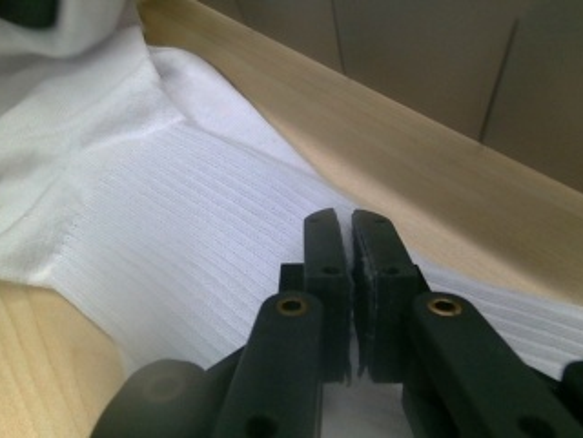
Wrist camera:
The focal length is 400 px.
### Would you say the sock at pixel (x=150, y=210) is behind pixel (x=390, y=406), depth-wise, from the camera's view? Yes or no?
Yes.

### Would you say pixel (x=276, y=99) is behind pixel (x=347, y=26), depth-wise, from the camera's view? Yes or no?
Yes.

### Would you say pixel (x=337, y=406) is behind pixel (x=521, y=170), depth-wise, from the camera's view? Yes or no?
No.

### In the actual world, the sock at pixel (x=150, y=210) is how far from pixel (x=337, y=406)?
The distance of the sock at pixel (x=150, y=210) from pixel (x=337, y=406) is about 0.081 m.

